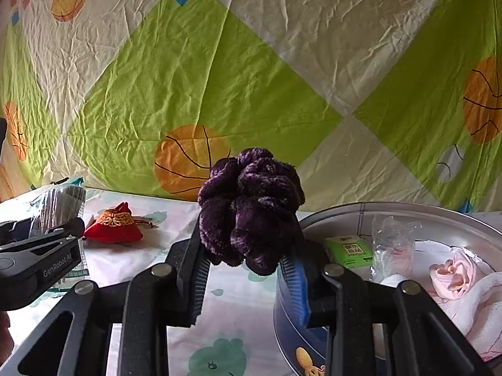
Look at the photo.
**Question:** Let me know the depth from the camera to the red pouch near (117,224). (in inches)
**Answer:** 13 inches from the camera.

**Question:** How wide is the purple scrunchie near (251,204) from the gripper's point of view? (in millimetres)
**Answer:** 44 millimetres wide.

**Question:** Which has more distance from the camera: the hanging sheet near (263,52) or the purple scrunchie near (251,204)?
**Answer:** The hanging sheet, it's more distant.

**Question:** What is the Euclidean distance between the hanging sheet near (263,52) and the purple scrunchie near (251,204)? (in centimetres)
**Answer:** Just about 32 centimetres.

